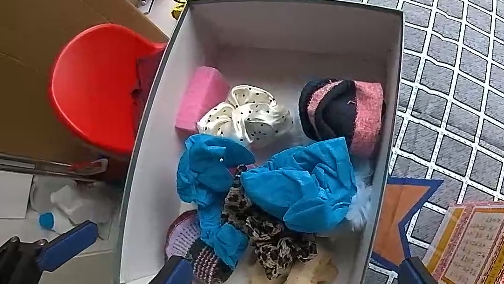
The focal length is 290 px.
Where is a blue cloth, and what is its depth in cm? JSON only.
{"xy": [305, 186], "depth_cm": 19.0}
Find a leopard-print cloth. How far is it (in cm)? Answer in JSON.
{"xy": [279, 247], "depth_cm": 21.5}
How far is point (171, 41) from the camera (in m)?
0.224
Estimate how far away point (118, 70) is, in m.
0.548
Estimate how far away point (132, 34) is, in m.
0.552
